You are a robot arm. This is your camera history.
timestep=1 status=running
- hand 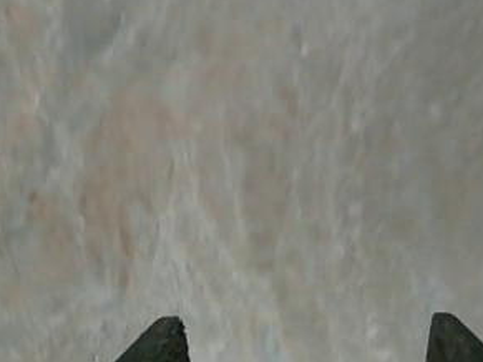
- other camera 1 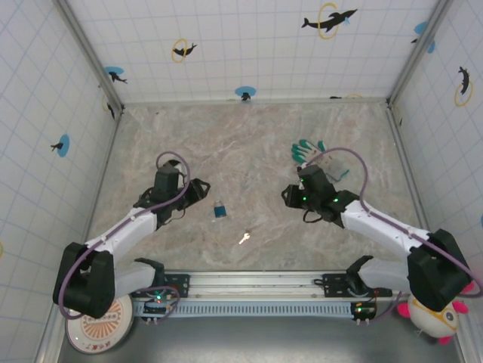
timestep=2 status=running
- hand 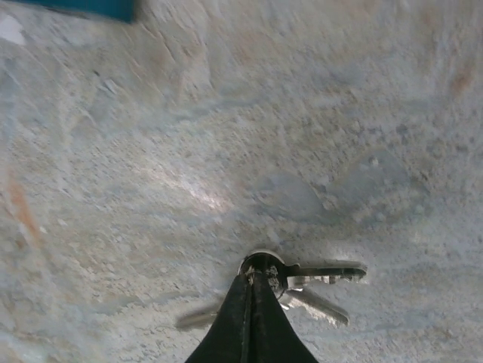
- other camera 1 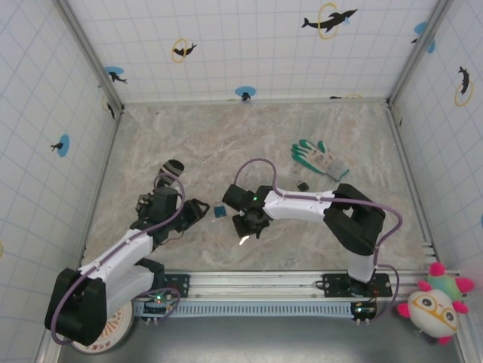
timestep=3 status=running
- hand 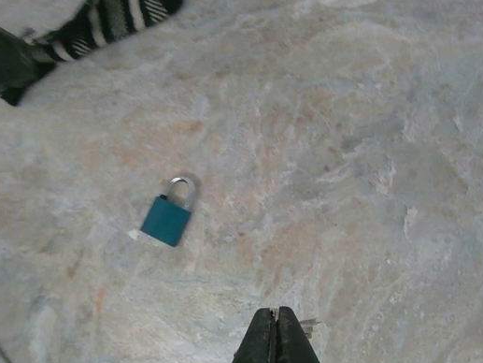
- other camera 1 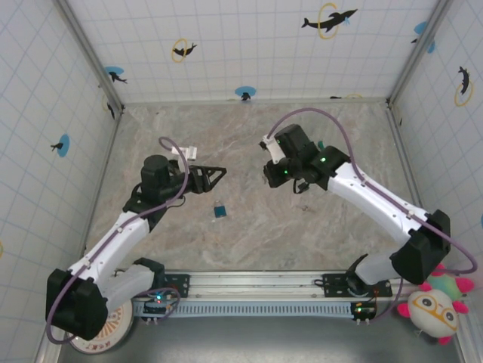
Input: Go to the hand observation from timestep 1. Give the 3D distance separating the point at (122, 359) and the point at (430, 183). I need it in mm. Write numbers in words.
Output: One hundred nineteen millimetres.
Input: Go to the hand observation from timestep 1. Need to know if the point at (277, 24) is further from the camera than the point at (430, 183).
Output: Yes.
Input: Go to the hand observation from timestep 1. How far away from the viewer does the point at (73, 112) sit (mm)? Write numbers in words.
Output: Two hundred fifty millimetres.
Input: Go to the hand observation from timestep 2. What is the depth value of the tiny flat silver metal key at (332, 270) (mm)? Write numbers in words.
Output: One hundred millimetres.
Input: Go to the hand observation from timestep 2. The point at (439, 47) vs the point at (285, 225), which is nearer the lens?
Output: The point at (439, 47).
